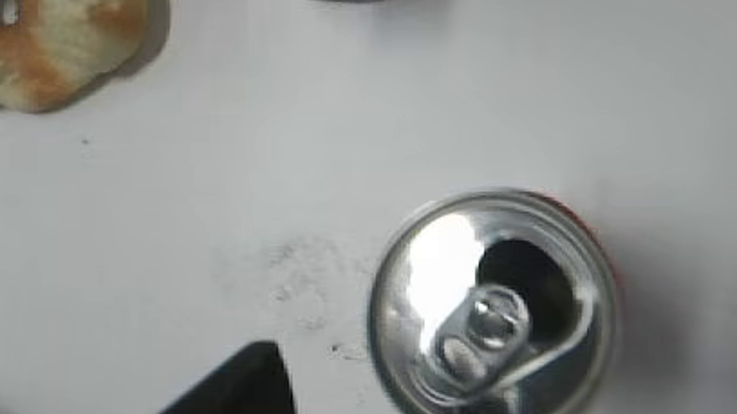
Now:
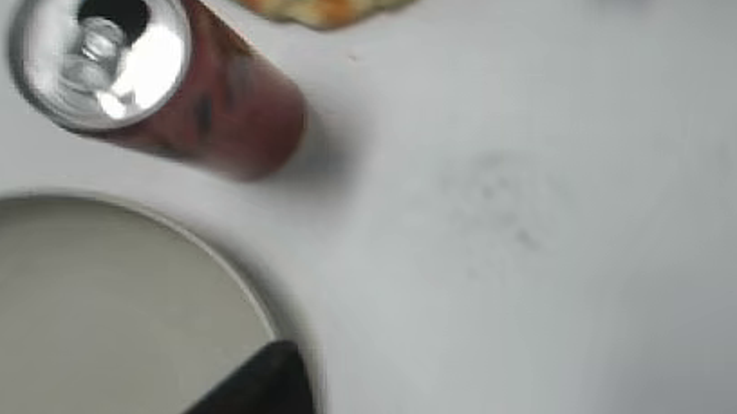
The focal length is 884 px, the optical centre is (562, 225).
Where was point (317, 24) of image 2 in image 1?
[28, 106]
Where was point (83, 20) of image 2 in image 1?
out of view
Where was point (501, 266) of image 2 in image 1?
[303, 378]
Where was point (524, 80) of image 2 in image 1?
[302, 139]
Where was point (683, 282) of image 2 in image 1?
hidden
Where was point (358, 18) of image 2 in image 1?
[79, 91]
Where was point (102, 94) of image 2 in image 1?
out of view
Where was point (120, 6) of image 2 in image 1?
out of view
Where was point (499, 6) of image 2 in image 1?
[258, 49]
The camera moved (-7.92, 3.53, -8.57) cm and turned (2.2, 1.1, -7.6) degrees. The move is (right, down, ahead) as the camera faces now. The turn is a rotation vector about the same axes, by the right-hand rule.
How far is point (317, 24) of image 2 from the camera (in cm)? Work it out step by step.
Match in image 1: (28, 106)
Lens distortion: small
With the camera's turn undone = (28, 106) rotated by (-2.2, -1.1, 7.6) degrees = (26, 68)
Shift in x = 26 − 317 = -291 px
Pixels from centre = 26 − 562 = -536 px
Depth = (focal length × move right − pixels from centre × move ahead) ÷ shift = (884 × (-7.92) − (-536) × (-8.57)) ÷ (-291) = (-7001.28 − 4593.52) ÷ (-291) = -11594.8 ÷ (-291) = 39.8 cm
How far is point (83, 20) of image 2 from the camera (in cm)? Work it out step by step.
Match in image 1: out of view, so can't triangulate
Depth ≈ 24.4 cm
